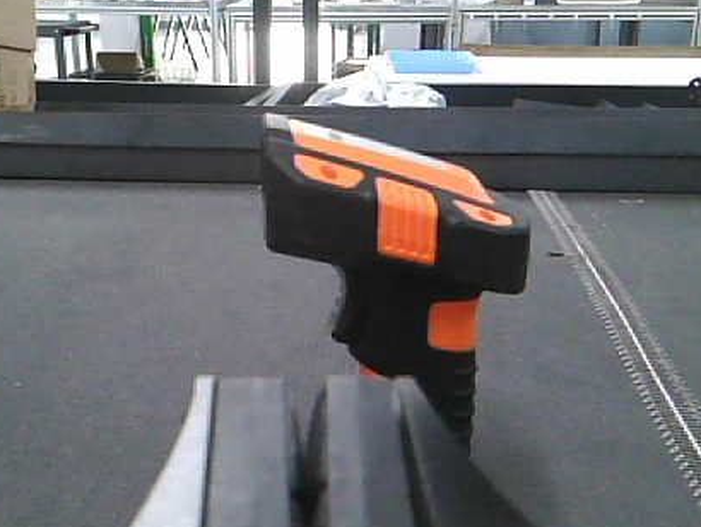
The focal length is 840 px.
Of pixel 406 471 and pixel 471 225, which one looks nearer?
pixel 406 471

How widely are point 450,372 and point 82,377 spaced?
0.28 meters

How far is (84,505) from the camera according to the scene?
393 mm

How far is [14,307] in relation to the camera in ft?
1.99

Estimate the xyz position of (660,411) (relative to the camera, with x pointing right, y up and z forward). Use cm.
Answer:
(17.0, -8.1, 48.5)

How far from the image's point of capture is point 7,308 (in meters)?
0.61

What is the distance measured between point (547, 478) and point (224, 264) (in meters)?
0.35

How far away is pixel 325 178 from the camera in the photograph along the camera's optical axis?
0.893ft

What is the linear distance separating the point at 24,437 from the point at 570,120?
2.112 ft

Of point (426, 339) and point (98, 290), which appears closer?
point (426, 339)

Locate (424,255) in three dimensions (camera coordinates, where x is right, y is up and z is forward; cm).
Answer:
(2.4, 0.3, 27.9)

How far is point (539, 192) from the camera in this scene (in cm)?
90.9

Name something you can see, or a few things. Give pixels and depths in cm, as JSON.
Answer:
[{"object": "scanner gun", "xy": [399, 254], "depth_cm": 27.8}]

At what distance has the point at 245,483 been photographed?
95 mm

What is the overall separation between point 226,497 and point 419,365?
226 mm

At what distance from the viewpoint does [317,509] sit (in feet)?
0.30

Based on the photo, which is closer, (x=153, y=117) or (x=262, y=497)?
(x=262, y=497)

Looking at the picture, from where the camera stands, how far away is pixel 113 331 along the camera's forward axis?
572 mm
